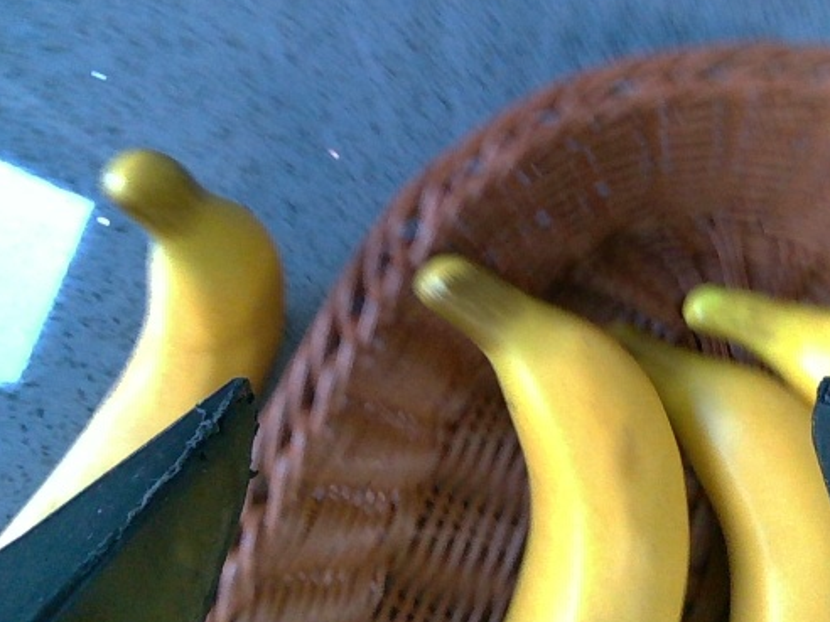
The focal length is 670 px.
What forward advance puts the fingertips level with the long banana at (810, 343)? ~0.088 m
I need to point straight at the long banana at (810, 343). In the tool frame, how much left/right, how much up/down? 0.094 m right / 0.058 m down
